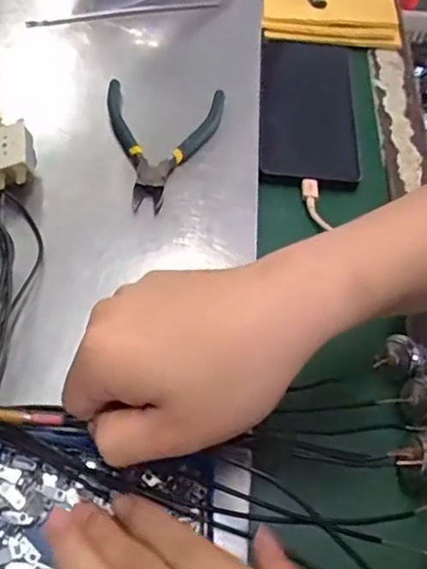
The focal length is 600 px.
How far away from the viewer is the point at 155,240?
0.397 meters

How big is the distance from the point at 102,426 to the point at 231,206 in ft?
0.677

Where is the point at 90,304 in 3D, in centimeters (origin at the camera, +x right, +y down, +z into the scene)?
(-7.6, 1.2, 36.9)

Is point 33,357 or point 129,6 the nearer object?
point 33,357

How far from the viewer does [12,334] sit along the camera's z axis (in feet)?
1.182

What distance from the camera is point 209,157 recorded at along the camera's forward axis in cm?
43.9

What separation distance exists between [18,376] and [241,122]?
25.6 centimetres

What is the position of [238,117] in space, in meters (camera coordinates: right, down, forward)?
(0.019, -0.131, 0.472)

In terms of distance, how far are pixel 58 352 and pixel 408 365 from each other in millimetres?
205

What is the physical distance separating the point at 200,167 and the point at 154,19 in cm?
20.0

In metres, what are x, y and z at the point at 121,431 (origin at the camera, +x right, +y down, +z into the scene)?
(-0.039, 0.062, 0.257)

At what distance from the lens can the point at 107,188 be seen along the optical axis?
416 millimetres

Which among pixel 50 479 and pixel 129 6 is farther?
pixel 129 6

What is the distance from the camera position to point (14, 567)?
0.919 feet

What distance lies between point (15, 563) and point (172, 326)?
13.9cm

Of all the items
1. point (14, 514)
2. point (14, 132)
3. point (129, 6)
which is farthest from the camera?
point (129, 6)

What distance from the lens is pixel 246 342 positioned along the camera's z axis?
9.86 inches

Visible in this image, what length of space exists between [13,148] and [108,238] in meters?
0.086

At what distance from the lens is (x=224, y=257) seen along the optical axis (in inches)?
15.76

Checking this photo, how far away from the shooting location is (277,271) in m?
0.261

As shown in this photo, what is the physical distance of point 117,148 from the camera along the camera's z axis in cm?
43.2

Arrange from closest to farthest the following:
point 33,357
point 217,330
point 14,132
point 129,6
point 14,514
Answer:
point 217,330
point 14,514
point 33,357
point 14,132
point 129,6

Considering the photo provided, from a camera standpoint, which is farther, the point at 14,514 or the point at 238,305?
the point at 14,514
